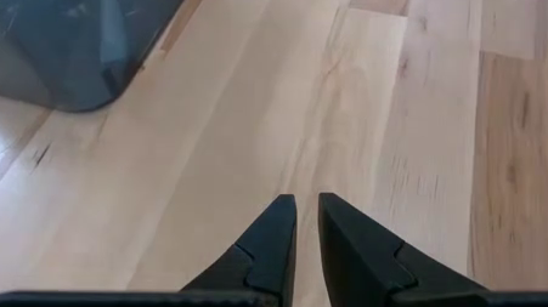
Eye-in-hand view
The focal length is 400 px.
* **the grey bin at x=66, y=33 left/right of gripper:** left
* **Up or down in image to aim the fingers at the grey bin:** up
